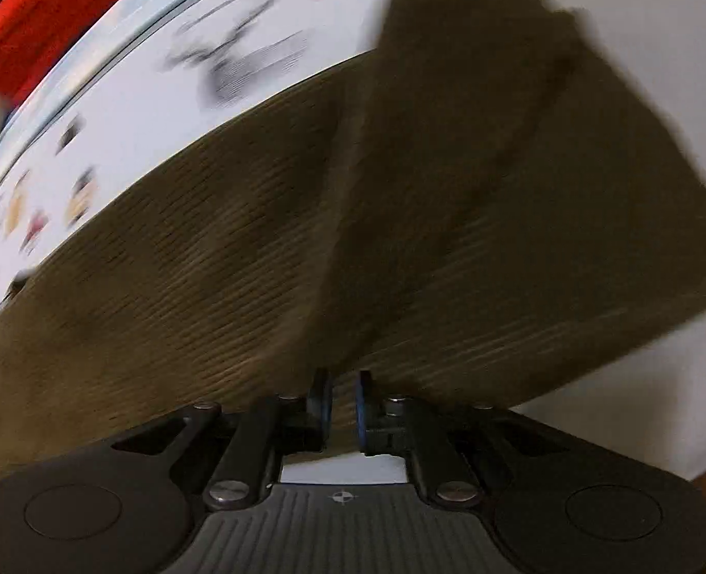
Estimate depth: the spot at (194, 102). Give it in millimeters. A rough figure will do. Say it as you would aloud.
Three hundred thirty-six millimetres.
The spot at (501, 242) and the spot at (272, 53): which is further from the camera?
The spot at (272, 53).
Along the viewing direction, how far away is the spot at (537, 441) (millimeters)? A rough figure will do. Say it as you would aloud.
Seventy-four millimetres.
